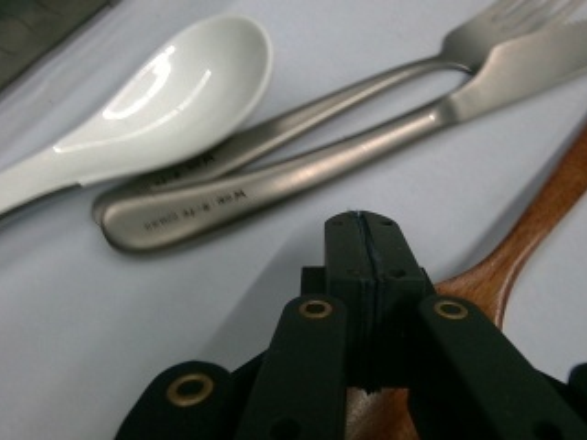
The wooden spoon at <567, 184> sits 124 mm from the camera.
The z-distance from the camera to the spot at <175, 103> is 126 mm.
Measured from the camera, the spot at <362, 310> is 76 mm away.
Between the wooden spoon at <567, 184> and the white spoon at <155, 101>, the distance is 135 mm.
